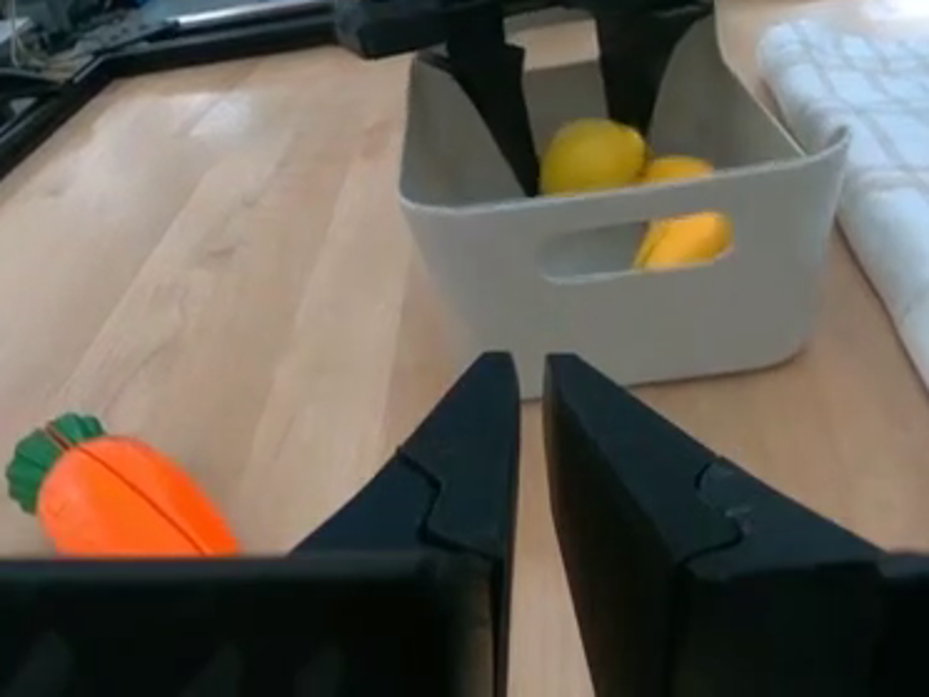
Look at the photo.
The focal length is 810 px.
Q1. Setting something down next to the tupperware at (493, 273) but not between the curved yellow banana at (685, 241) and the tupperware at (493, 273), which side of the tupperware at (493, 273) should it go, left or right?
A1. left

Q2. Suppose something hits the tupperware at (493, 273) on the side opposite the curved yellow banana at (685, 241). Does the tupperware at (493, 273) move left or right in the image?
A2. right

